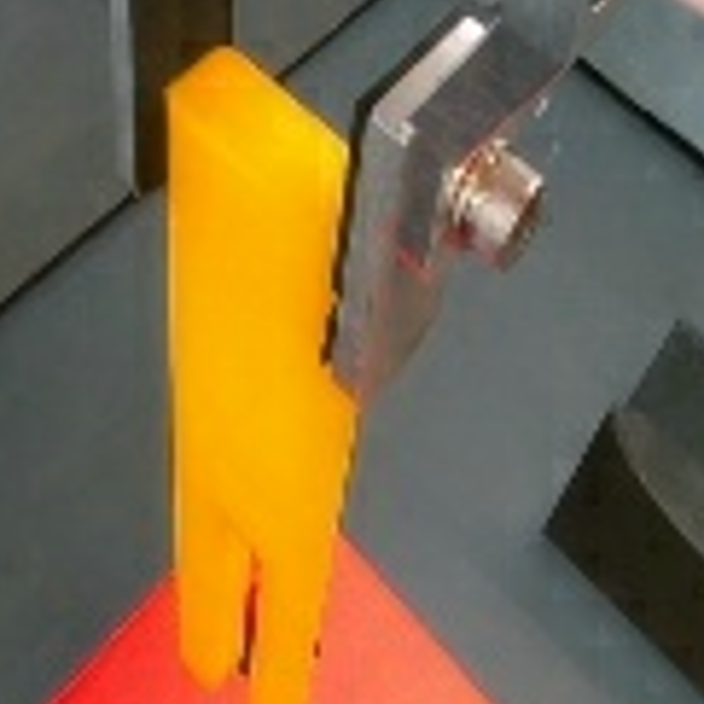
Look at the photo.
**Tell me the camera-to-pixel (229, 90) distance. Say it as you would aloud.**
fifteen centimetres

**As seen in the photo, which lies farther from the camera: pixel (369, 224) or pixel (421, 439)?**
pixel (421, 439)

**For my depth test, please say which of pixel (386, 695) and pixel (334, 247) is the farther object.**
pixel (386, 695)

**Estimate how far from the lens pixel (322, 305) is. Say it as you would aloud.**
fifteen centimetres

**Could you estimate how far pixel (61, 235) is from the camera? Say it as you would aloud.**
forty-seven centimetres

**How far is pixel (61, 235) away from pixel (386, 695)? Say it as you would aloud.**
twenty-six centimetres

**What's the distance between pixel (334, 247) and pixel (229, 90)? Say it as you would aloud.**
three centimetres

